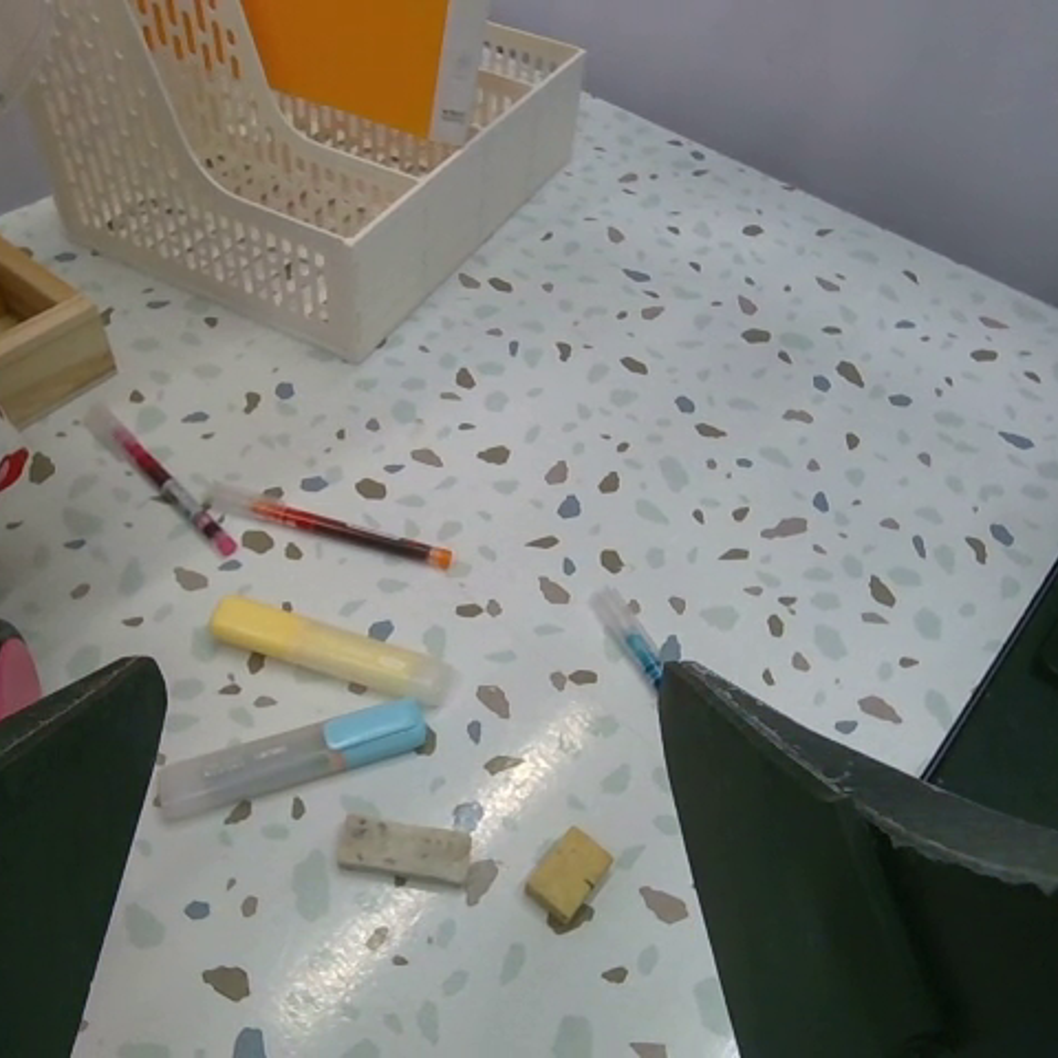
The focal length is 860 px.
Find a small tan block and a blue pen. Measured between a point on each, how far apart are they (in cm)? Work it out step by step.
Small tan block: at (571, 869), depth: about 35.1 cm
Blue pen: at (607, 605), depth: about 44.7 cm
Gap in the image plane: about 10.6 cm
Depth gap = 44.7 - 35.1 = 9.6 cm
Distance = sqrt(gap in the image plane^2 + depth gap^2) = sqrt(10.6^2 + 9.6^2) = 14.3 cm
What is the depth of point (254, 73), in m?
0.606
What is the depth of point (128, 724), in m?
0.132
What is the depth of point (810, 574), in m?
0.469
